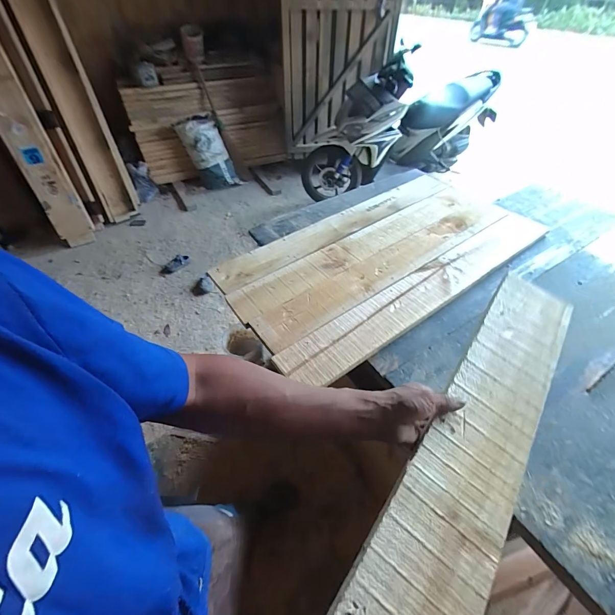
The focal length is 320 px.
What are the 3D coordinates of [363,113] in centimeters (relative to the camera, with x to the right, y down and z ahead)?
(36.2, -125.6, 207.6)

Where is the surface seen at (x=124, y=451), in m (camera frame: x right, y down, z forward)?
(-0.157, 0.124, 0.274)

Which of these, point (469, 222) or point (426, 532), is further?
point (469, 222)

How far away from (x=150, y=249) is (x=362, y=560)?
247.3 centimetres

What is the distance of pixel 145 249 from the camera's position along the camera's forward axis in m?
2.383

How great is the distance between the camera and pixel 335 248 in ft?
3.354

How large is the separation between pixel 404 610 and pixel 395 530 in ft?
0.219

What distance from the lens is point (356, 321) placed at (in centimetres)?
81.5

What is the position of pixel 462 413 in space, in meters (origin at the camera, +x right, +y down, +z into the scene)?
(0.220, 0.151, 0.457)

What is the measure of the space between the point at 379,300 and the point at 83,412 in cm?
72.7

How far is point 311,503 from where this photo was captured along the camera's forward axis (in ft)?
3.958

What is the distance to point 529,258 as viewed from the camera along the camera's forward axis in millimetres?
988

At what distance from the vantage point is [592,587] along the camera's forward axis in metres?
0.481

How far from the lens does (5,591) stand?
0.512 ft

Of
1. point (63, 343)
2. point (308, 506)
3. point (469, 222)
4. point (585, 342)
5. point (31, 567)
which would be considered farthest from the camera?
point (308, 506)

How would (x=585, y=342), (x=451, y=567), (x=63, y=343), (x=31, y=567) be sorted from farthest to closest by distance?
(x=585, y=342), (x=451, y=567), (x=63, y=343), (x=31, y=567)

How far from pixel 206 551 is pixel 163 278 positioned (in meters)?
1.935

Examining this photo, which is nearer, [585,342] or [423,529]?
[423,529]

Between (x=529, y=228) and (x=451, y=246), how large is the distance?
0.308 meters

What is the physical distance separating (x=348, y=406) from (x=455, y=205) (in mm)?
1019

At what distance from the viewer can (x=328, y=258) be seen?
0.999 metres

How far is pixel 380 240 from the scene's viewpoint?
104.5 centimetres

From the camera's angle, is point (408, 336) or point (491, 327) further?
point (408, 336)
